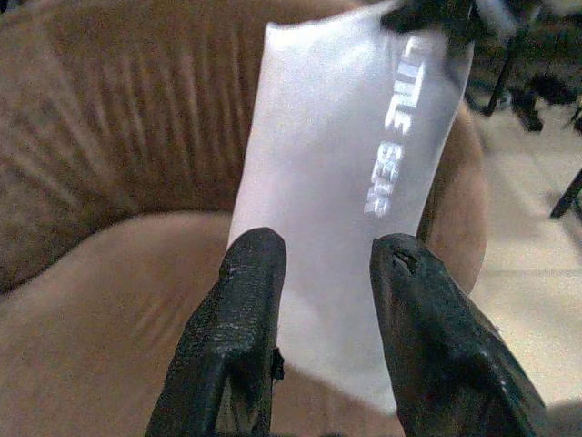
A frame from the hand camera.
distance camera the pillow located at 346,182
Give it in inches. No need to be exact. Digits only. 15
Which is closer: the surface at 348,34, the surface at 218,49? surface at 348,34
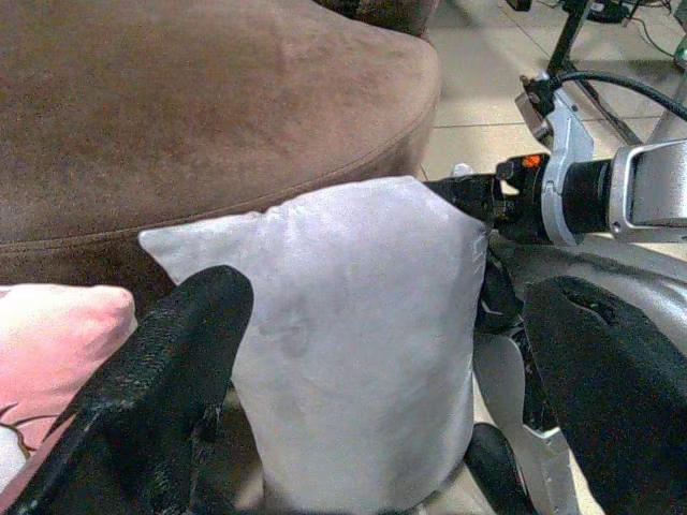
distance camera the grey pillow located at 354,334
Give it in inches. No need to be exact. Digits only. 13
